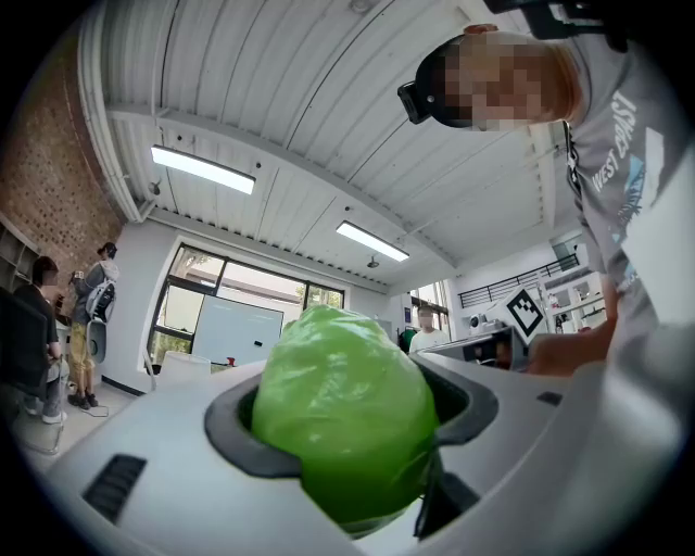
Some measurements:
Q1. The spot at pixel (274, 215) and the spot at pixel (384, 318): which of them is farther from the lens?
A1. spot at pixel (384, 318)

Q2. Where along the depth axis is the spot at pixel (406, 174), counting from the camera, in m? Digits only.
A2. 1.59

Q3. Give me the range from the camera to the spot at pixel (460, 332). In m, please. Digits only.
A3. 6.97

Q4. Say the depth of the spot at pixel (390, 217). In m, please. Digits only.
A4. 2.03

